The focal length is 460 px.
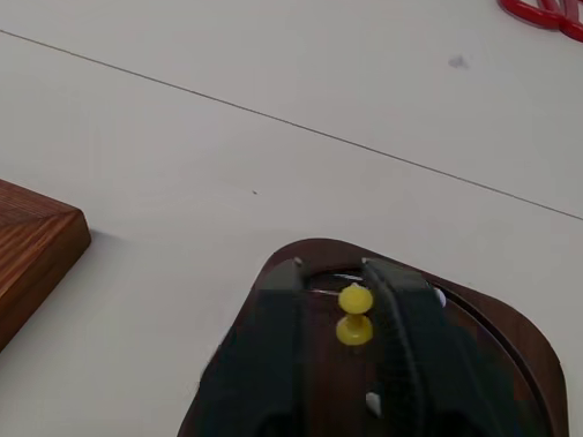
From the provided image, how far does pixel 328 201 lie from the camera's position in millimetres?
179

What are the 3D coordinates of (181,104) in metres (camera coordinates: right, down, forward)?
(-0.049, -0.051, 0.204)

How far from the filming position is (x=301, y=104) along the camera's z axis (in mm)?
219

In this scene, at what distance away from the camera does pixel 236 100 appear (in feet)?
0.697

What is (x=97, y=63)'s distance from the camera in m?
0.214

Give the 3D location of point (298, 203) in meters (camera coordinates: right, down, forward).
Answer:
(0.003, -0.006, 0.176)

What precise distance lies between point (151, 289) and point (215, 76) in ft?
0.402

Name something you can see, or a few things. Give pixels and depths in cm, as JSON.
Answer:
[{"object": "yellow pin", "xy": [354, 311], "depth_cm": 9.4}, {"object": "tray", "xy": [522, 355], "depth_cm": 13.5}]

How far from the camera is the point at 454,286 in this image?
0.491 feet

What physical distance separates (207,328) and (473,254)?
0.104 metres

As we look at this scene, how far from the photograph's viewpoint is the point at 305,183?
18.4 cm

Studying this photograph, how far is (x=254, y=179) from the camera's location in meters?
0.181

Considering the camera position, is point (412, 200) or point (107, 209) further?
point (412, 200)

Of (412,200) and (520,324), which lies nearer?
(520,324)

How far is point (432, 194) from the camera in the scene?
0.631 feet

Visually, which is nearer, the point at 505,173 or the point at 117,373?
the point at 117,373

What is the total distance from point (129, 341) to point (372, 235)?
9.2cm

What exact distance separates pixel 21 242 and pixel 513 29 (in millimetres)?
336
